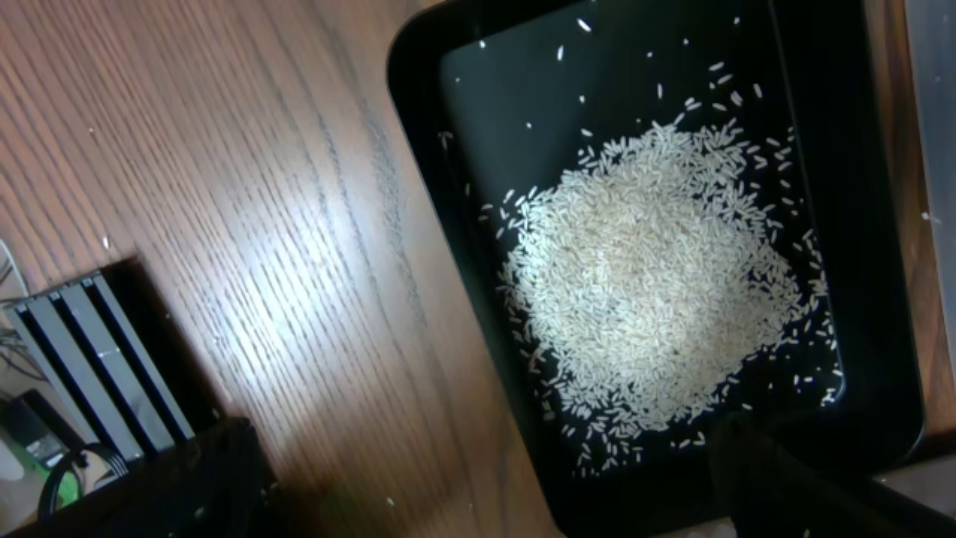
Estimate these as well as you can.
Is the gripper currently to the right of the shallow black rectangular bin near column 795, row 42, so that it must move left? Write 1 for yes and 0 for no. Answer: 0
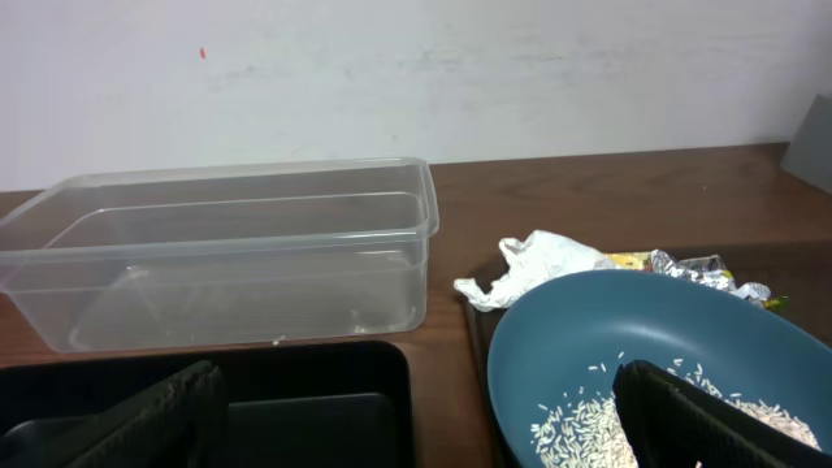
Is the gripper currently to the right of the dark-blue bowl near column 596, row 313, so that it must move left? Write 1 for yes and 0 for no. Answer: 0
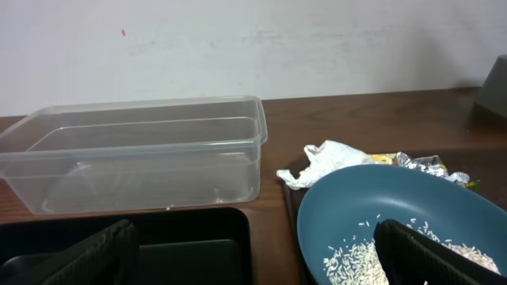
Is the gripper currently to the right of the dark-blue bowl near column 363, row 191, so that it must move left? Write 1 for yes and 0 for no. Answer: 0
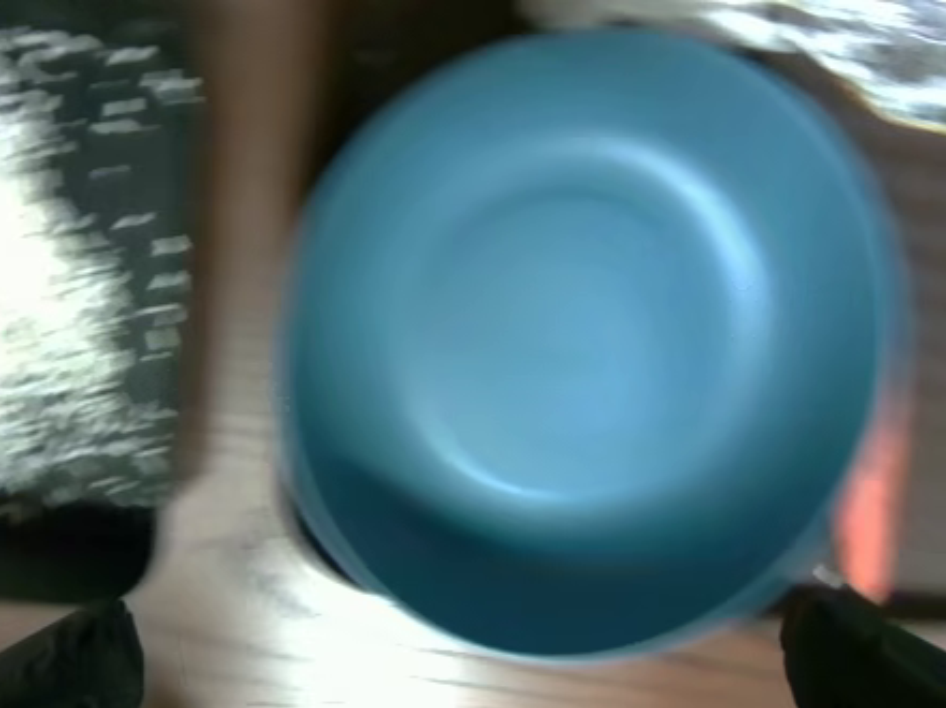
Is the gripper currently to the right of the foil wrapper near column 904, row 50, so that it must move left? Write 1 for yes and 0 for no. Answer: 0
